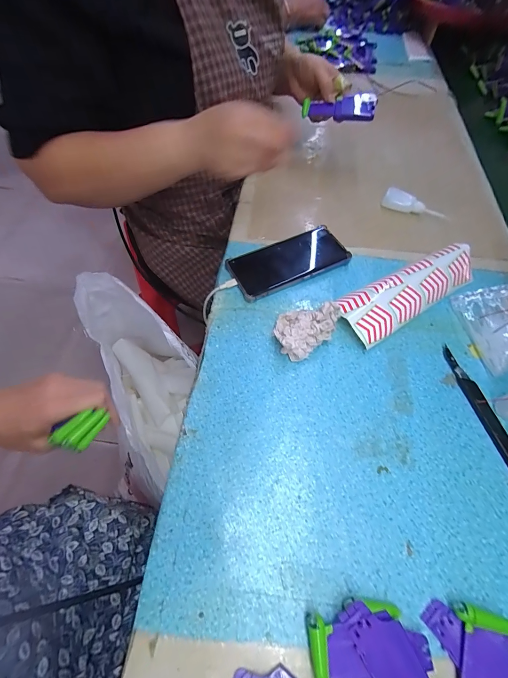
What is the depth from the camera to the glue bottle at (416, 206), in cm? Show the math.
Edges: (382, 199), (447, 218)
Real span parallel to the image plane ≈ 11.0 cm
Span in pixels = √((447 − 382)² + (218 − 199)²) = 68 px
Focal length ≈ 310 px
Distance from the camera = focal length × real span ÷ span in pixels = 310 × 11.0 ÷ 68 = 50.1 cm
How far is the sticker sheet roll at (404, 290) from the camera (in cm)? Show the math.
Edges: (341, 316), (470, 252)
Real span parallel to the image plane ≈ 19.2 cm
Span in pixels = √((470 − 341)² + (316 − 252)²) = 144 px
Distance from the camera = focal length × real span ÷ span in pixels = 310 × 19.2 ÷ 144 = 41.3 cm
